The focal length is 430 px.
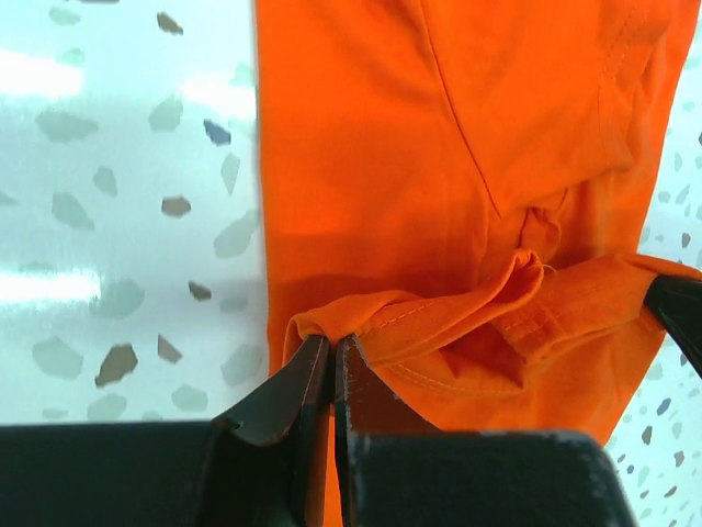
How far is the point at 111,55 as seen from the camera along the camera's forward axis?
14.1 cm

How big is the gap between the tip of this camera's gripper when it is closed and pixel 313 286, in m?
0.04

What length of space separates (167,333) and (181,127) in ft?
0.27

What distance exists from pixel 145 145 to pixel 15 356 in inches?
3.59

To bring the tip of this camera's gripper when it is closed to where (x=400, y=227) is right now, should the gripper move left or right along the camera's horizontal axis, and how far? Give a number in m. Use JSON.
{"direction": "right", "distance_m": 0.028}

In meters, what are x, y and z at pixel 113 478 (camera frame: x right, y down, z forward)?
(-0.018, 0.015, 0.031)

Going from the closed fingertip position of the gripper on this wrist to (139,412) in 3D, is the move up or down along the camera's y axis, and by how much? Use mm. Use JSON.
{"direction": "down", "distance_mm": 37}

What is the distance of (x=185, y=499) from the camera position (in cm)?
3.0

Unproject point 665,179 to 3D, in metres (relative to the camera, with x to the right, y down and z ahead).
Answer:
(0.187, -0.053, 0.257)

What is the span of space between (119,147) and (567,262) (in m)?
0.22

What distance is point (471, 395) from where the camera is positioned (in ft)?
0.63

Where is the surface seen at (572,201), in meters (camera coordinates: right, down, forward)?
(0.114, -0.035, 0.227)

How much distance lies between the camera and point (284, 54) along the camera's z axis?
0.16 meters

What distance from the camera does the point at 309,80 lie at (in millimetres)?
166

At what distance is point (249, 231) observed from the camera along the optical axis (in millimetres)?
175

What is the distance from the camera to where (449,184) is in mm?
199

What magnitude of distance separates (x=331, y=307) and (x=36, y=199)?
0.355ft

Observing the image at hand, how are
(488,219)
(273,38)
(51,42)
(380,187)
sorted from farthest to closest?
(488,219) > (380,187) > (273,38) > (51,42)

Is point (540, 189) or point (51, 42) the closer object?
point (51, 42)

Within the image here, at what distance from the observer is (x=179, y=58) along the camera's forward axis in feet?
0.49

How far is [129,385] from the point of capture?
174 millimetres

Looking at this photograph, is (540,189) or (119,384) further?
(540,189)

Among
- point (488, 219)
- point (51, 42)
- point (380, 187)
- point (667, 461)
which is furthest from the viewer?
point (667, 461)

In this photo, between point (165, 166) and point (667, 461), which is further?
point (667, 461)

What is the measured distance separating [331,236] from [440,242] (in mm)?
54

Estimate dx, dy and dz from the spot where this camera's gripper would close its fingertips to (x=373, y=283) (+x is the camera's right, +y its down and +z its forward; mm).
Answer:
(15, -17, 50)

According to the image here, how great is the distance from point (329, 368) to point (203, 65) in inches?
4.60
